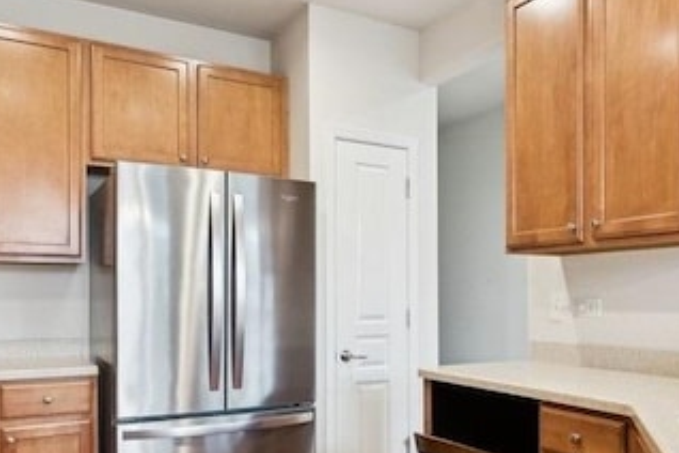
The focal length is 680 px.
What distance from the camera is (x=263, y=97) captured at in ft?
12.6

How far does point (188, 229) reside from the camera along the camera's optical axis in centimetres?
305

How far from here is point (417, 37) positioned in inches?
159

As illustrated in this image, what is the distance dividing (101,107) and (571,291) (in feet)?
7.67

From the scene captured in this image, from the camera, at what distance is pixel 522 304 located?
515 cm

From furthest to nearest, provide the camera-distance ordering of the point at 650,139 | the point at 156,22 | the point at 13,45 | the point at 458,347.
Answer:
the point at 458,347 → the point at 156,22 → the point at 13,45 → the point at 650,139

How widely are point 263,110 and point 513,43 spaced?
60.5 inches

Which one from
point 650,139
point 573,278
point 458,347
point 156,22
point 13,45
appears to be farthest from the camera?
point 458,347

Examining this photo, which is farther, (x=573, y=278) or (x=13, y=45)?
(x=13, y=45)

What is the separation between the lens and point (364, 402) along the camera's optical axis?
12.0ft

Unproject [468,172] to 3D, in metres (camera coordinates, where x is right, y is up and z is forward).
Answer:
(1.12, 0.46, 5.82)

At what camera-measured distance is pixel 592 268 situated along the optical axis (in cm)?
271

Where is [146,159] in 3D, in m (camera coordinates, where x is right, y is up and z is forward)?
(-0.93, 0.31, 3.52)

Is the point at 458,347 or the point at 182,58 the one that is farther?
the point at 458,347

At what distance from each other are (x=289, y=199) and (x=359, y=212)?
1.88 feet

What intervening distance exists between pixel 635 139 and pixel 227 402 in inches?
79.3

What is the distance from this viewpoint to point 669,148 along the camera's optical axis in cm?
203

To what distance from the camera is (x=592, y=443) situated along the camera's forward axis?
1.79m

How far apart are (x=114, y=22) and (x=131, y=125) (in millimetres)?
696

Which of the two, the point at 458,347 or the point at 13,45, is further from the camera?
the point at 458,347

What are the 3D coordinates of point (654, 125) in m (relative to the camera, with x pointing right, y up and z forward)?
(0.99, 0.32, 2.09)

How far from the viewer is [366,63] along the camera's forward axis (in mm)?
3851

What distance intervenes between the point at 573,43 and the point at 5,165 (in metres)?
2.47
